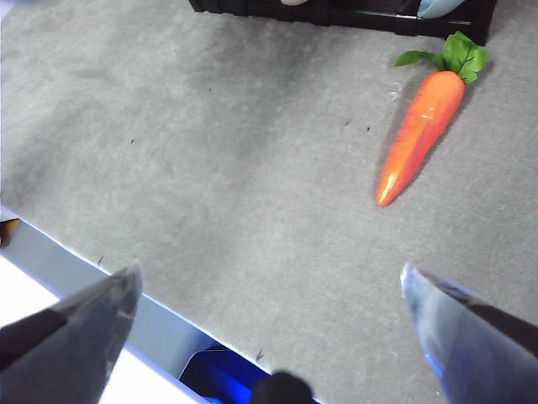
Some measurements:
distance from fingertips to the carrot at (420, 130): 26.5 centimeters
